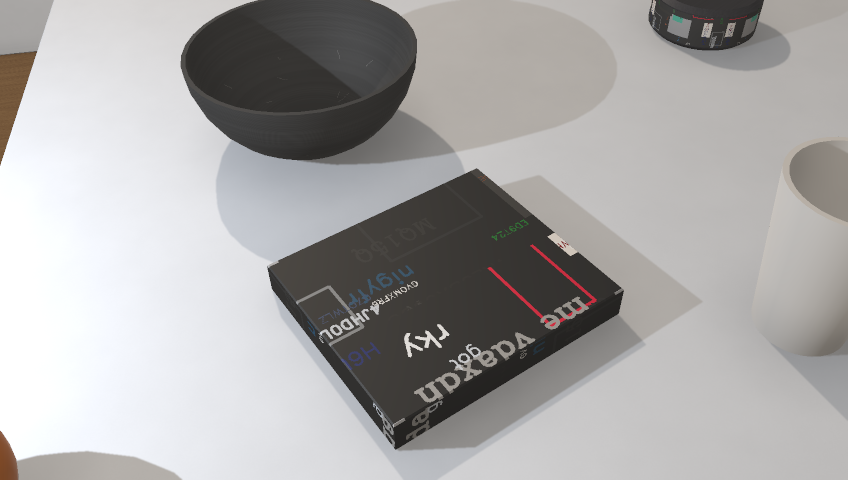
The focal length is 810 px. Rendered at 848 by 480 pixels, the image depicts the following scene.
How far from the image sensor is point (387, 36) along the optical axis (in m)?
0.572

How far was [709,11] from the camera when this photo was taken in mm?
615

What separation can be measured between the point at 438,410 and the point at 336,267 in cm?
10.4

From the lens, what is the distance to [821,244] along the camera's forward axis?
0.363 m

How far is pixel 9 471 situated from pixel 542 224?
0.962 ft

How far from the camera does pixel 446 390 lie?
0.382 meters

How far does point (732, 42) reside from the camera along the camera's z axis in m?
0.632

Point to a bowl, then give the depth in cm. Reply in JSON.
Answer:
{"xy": [301, 74], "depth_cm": 59.9}

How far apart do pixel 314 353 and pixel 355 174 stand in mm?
150

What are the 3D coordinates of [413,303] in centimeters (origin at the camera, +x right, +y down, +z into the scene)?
(-0.5, 3.3, 42.3)

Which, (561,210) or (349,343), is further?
(561,210)

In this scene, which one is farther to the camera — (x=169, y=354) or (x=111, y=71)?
(x=111, y=71)

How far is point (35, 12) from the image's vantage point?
206.0 cm

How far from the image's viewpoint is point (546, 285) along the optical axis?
43.0 cm

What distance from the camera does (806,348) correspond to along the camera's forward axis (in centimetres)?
41.4

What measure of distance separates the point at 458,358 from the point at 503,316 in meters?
0.036

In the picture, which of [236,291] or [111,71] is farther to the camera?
[111,71]

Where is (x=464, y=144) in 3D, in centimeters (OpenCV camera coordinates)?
(2.8, -6.6, 55.6)
